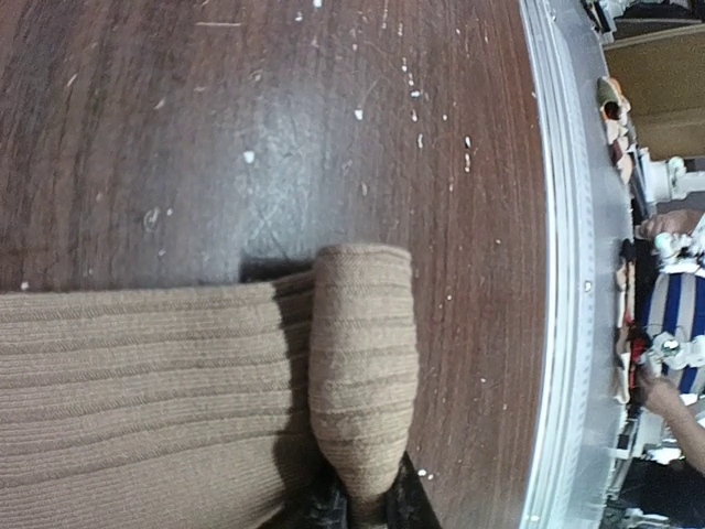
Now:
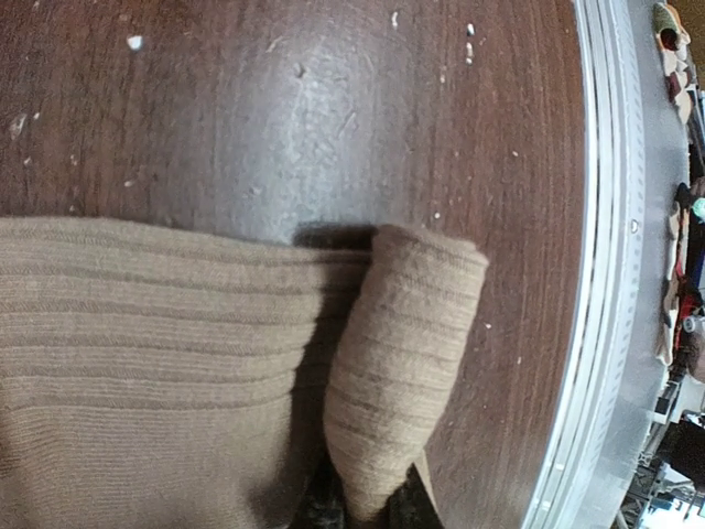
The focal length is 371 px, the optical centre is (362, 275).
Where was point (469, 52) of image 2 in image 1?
[467, 162]
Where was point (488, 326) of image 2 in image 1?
[483, 380]
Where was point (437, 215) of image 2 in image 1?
[449, 297]
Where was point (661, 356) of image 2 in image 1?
[618, 396]
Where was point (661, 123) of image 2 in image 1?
[606, 189]
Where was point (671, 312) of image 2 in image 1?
[624, 355]
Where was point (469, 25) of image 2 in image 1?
[467, 138]
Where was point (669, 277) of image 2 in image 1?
[619, 325]
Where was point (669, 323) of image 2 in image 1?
[622, 365]
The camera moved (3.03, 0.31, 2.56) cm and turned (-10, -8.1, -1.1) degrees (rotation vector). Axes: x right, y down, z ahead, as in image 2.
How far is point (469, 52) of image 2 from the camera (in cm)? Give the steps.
Match in image 1: (467, 162)
Lens distortion: too large to triangulate
Depth by eye ~ 10.7 cm
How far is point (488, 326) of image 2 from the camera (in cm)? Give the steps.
Match in image 1: (483, 380)
Lens distortion: too large to triangulate
Depth by eye ~ 12.9 cm
